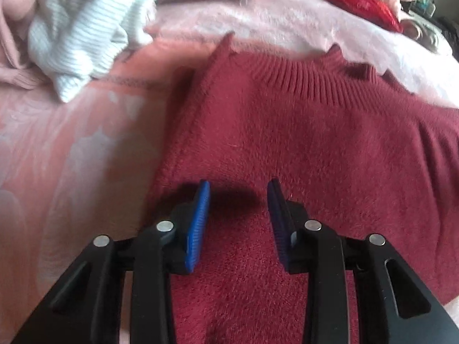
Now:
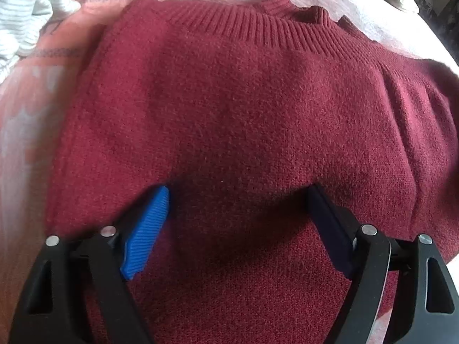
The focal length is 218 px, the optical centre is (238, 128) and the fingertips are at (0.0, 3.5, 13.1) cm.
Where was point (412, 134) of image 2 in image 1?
[440, 179]
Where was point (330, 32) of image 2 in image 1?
[377, 89]
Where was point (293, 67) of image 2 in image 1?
[352, 125]
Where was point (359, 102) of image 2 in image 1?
[400, 153]
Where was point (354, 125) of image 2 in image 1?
[395, 173]
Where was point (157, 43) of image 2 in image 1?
[243, 96]
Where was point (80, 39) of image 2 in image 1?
[157, 73]
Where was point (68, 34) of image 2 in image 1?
[144, 66]
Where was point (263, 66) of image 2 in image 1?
[329, 124]
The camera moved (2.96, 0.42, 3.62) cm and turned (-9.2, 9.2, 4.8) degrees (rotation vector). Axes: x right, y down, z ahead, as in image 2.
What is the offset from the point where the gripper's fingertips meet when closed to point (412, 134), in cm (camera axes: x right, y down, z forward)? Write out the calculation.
Match in image 1: (440, 179)
Lens distortion: too large to triangulate
Depth ≈ 14.9 cm
Right of the camera ≈ 15.6 cm
Down from the camera ≈ 0.5 cm
Offset = (right, down, depth) − fingertips = (15.6, 0.5, 14.9) − (0.0, 3.5, 13.1) = (15.6, -3.0, 1.8) cm
Between the fingers? no
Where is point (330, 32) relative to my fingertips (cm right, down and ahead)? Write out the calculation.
Match in image 1: (377, 89)
Lens distortion: too large to triangulate
Depth ≈ 19.5 cm
Right of the camera ≈ 9.6 cm
Down from the camera ≈ -10.0 cm
Offset = (right, down, depth) − fingertips = (9.6, -10.0, 19.5) − (0.0, 3.5, 13.1) = (9.6, -13.5, 6.4) cm
Between the fingers? no
